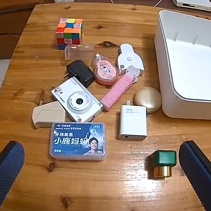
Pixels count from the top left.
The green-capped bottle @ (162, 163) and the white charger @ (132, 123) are 3 inches apart.
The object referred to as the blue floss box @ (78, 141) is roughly 3 inches long.
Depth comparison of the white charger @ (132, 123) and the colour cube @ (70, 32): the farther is the colour cube.
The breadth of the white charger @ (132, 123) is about 2 inches.
